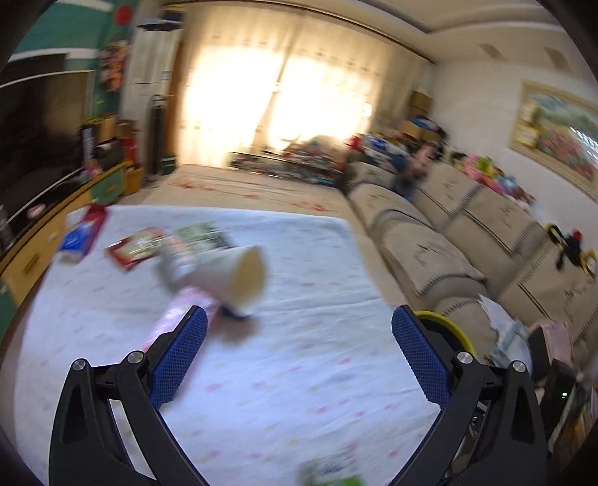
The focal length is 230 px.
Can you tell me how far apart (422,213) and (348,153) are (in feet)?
3.881

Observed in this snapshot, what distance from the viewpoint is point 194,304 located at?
0.772ft

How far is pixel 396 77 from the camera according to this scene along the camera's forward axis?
6.910 feet

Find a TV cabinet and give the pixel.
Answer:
(41,239)

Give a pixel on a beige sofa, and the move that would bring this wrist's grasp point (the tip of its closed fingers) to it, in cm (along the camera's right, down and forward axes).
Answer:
(467, 239), offset (124.3, -8.8, 121.1)

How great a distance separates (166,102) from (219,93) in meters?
0.681

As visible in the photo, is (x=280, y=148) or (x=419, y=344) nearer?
(x=419, y=344)

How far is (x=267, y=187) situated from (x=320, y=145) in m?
1.022

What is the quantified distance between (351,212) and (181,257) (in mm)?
1941

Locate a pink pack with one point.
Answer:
[179, 314]

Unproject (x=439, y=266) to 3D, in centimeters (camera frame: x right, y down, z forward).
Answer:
(75.0, 10.5, 104.2)

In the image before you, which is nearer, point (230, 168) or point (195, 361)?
point (195, 361)

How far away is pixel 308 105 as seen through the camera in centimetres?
235.5

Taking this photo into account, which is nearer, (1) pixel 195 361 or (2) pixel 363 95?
(1) pixel 195 361

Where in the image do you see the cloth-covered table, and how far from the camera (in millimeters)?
(299, 374), 237 millimeters

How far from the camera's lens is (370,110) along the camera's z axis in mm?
2404

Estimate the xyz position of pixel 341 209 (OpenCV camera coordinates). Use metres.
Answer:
(0.407, -0.341, 2.080)

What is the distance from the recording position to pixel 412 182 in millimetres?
2030

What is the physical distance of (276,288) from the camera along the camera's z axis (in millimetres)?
343

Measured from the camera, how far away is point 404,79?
2120 mm

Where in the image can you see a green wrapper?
[329, 471]

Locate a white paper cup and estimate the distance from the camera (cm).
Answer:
(239, 277), 24.1 cm

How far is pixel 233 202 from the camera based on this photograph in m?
1.705
